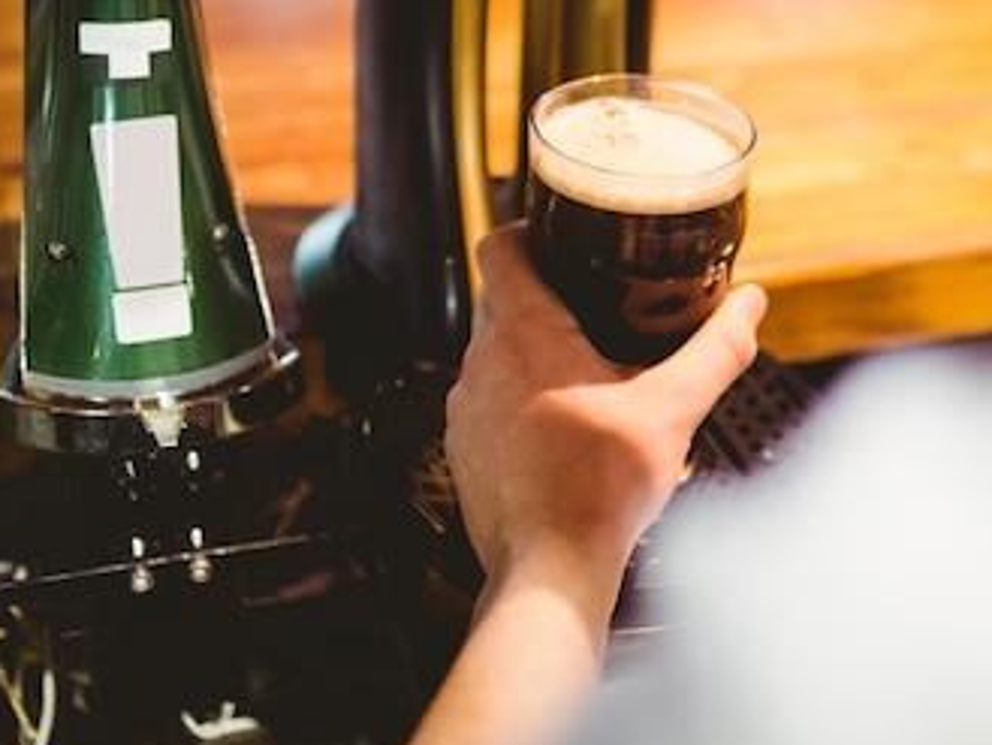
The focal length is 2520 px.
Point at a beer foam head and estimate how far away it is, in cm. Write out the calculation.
Position in the image: (640, 155)
Edges: (532, 146), (749, 164)
Span in the image = sqrt((749 - 532)^2 + (164 - 146)^2) = 218 px
Physical span: about 8.1 cm
Distance from the camera = focal length * physical span / span in the image = 2520 * 8.1 / 218 = 93.6 cm
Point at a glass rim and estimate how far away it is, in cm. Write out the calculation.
Position in the image: (649, 88)
Edges: (529, 113), (755, 131)
Span in the image = sqrt((755 - 529)^2 + (131 - 113)^2) = 227 px
Physical span: about 8.7 cm
Distance from the camera = focal length * physical span / span in the image = 2520 * 8.7 / 227 = 96.6 cm
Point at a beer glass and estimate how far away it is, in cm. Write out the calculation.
Position in the image: (637, 206)
Edges: (634, 76), (640, 363)
Span in the image = sqrt((640 - 634)^2 + (363 - 76)^2) = 287 px
Physical span: about 10.5 cm
Distance from the camera = focal length * physical span / span in the image = 2520 * 10.5 / 287 = 92.2 cm
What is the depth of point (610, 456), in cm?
87.0
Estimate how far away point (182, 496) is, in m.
1.015
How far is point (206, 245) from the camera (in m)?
0.996
